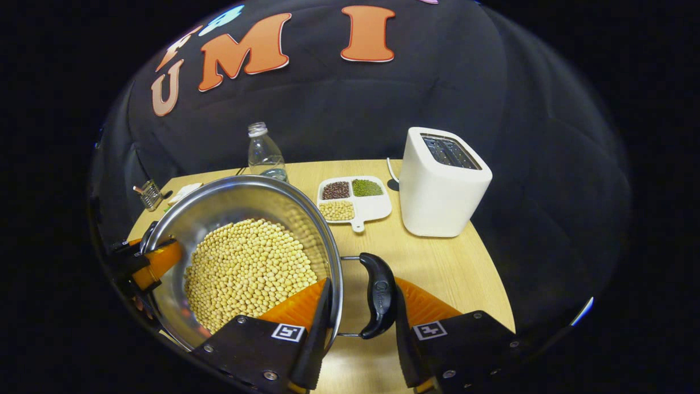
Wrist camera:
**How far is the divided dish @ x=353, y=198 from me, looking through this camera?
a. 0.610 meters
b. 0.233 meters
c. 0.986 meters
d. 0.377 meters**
d. 0.377 meters

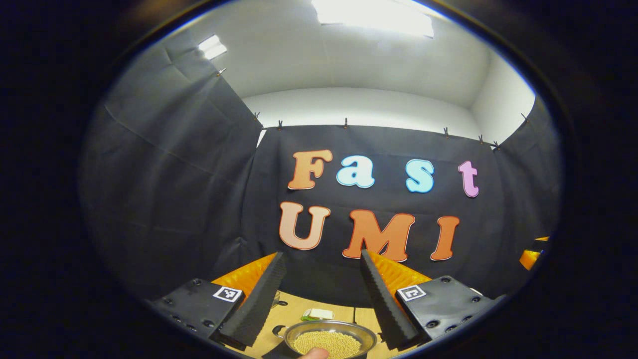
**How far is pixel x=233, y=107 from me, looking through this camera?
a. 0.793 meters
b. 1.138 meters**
b. 1.138 meters

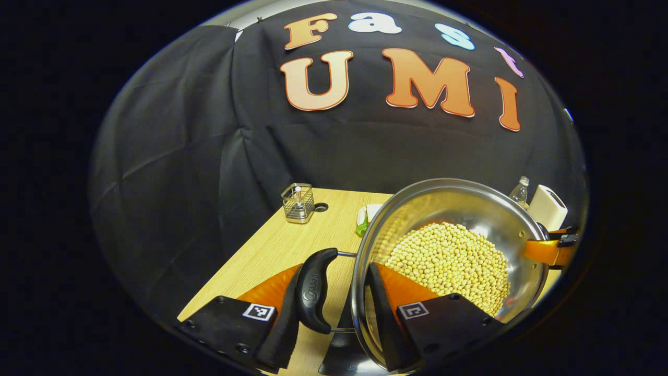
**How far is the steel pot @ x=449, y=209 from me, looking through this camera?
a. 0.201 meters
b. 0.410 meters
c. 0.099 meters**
a. 0.201 meters

